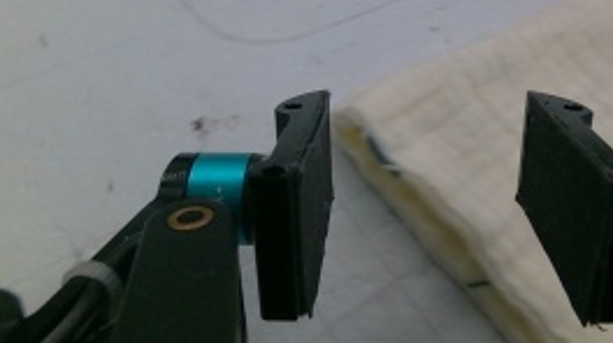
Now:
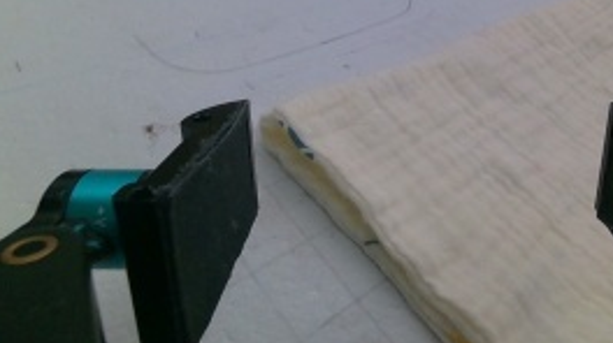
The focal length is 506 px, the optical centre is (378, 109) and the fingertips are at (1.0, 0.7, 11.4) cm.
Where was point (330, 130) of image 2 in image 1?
[418, 136]
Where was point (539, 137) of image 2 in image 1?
out of view
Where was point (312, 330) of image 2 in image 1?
out of view
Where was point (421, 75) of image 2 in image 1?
[533, 51]
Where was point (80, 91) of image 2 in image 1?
[115, 74]
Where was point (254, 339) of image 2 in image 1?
out of view
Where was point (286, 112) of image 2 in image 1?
[365, 114]
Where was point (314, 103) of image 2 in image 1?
[399, 97]
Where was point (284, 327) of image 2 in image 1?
out of view
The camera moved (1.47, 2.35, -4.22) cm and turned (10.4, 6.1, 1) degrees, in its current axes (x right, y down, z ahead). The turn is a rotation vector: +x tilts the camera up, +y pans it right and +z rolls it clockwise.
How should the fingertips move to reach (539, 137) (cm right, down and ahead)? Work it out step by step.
In image 1: out of view, so can't triangulate
Depth ≈ 21.6 cm
Right of the camera = (x - centre x) · depth / focal length = (539 - 378) · 21.6 / 506 = 6.9 cm
Down from the camera = (y - centre y) · depth / focal length = (137 - 109) · 21.6 / 506 = 1.2 cm
Offset = (right, down, depth) - fingertips = (6.9, 1.2, 21.6) - (1.0, 0.7, 11.4) = (5.9, 0.5, 10.2) cm
If I closed now, would that point be between the fingertips? no
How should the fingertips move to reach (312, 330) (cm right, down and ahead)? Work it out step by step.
In image 1: out of view, so can't triangulate
Depth ≈ 13.6 cm
Right of the camera = (x - centre x) · depth / focal length = (312 - 378) · 13.6 / 506 = -1.8 cm
Down from the camera = (y - centre y) · depth / focal length = (330 - 109) · 13.6 / 506 = 5.9 cm
Offset = (right, down, depth) - fingertips = (-1.8, 5.9, 13.6) - (1.0, 0.7, 11.4) = (-2.8, 5.2, 2.2) cm
If I closed now, would that point be between the fingertips? no
